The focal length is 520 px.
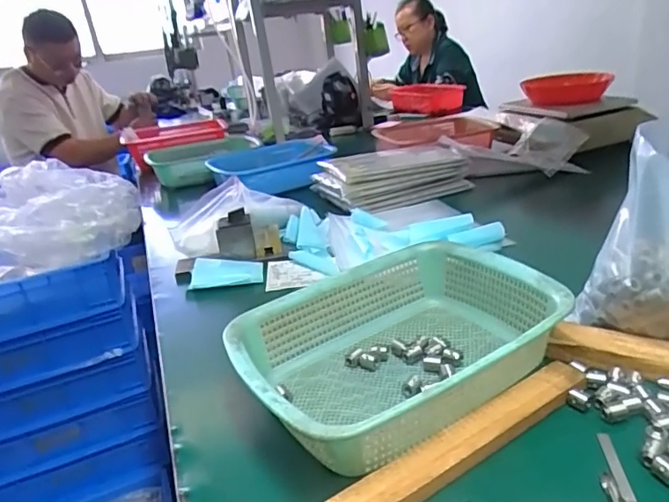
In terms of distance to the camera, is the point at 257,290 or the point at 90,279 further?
the point at 90,279

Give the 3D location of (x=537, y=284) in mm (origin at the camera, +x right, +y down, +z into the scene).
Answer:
(200, 33, 504)

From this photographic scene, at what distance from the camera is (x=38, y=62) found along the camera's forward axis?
1.718 meters

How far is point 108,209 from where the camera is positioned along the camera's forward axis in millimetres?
1075

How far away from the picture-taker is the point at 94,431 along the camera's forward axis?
112.1 centimetres

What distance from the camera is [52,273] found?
0.981 metres

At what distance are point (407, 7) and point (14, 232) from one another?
5.005 ft

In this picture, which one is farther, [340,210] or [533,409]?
[340,210]

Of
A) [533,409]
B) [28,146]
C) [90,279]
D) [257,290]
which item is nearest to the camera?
[533,409]

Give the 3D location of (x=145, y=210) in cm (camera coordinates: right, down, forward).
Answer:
(-44.0, -9.6, 123.9)

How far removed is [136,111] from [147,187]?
2.167ft

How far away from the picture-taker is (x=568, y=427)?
0.440 m

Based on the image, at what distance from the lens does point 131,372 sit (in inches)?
43.89

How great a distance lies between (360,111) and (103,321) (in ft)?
3.582

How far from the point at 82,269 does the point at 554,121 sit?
99.8 cm

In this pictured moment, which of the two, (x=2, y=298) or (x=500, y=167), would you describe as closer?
(x=2, y=298)

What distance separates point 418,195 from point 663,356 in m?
0.620

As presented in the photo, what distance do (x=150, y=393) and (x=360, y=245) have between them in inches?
24.53

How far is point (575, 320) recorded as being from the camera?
22.02 inches

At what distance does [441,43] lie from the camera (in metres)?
1.989

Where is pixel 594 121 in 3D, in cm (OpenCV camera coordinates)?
(54.6, -27.0, 106.5)

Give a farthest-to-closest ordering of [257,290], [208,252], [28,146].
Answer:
[28,146] > [208,252] > [257,290]

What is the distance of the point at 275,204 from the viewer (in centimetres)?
93.6
